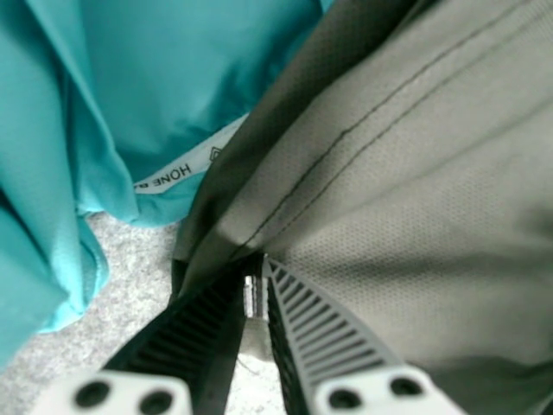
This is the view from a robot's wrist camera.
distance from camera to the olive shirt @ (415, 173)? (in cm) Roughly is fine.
13
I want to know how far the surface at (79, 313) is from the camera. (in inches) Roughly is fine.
4
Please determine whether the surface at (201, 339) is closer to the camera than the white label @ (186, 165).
Yes
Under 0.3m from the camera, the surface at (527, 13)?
Yes
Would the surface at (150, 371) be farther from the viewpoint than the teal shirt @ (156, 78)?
No
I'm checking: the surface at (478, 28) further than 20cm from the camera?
No
